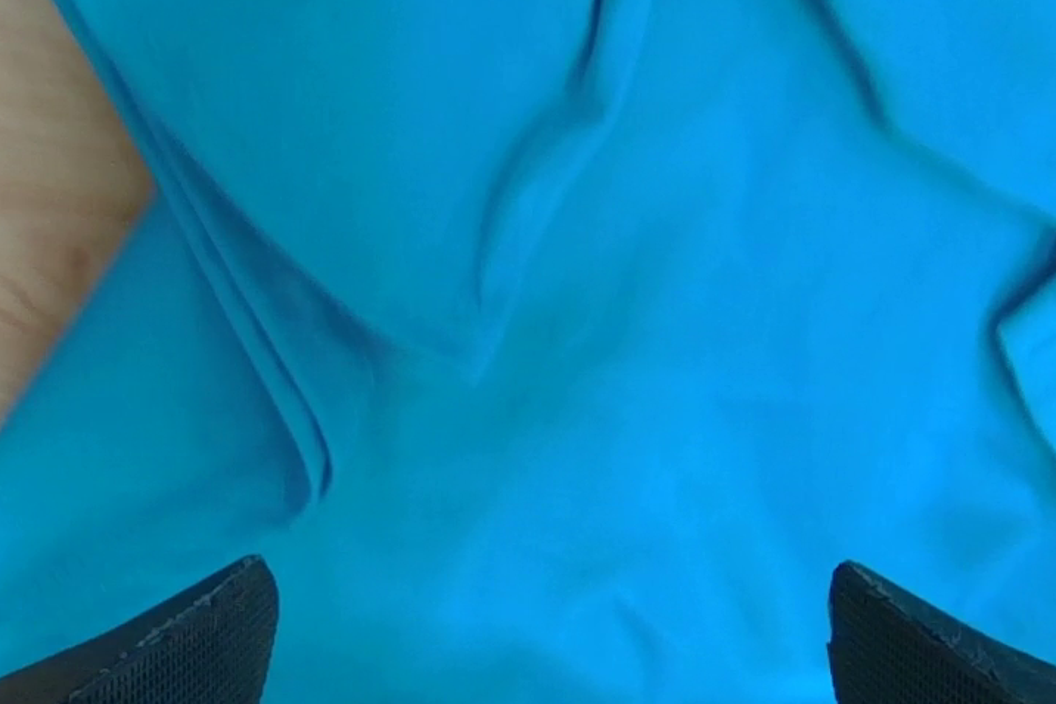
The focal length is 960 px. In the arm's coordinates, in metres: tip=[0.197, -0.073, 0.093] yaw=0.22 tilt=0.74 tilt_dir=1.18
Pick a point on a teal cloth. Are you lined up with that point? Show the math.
Teal cloth: pixel (727, 250)
Going straight down, the gripper lands at: (378, 435)
Offset right in the image: about 0.098 m
Offset up in the image: about 0.040 m
Image right, in the arm's axes = (cos(yaw), sin(yaw)) = (cos(0.22), sin(0.22)) = (0.976, 0.218)
Image up, in the arm's axes = (-sin(yaw), cos(yaw)) = (-0.218, 0.976)
Move = offset right * image right + offset up * image up = 0.098 * (0.976, 0.218) + 0.040 * (-0.218, 0.976) = (0.087, 0.060) m
Target = tip + move = (0.197, -0.073) + (0.087, 0.060) = (0.284, -0.013) m
Length of the move = sqrt(0.087^2 + 0.060^2) = 0.106 m
Lined up (within 0.02 m)? 0.106 >= 0.02, so no
